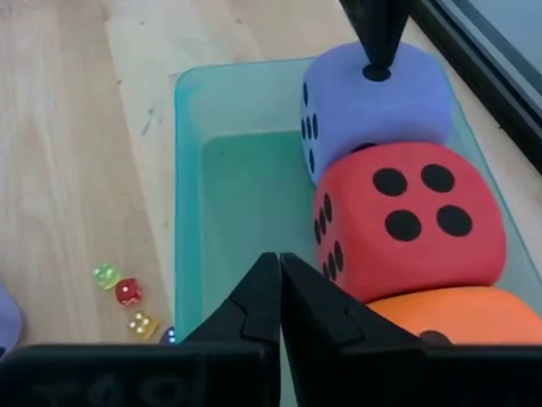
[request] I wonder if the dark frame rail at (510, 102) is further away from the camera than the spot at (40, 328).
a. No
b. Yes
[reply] b
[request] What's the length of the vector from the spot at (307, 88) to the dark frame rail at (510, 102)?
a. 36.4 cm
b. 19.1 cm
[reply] b
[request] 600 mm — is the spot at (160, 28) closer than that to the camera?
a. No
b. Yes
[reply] b
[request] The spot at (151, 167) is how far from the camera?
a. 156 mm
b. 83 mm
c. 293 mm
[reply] c
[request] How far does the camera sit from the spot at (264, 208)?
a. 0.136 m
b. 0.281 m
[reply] b
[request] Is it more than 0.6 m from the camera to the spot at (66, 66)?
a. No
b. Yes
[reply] a
